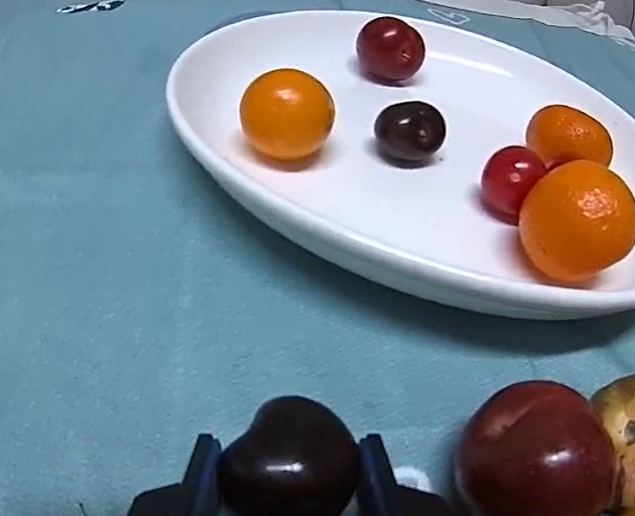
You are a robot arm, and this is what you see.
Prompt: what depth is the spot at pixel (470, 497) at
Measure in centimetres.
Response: 10.8 centimeters

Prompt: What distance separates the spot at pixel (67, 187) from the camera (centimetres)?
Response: 19.1 centimeters

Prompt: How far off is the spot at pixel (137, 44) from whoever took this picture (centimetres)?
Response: 29.5 centimeters

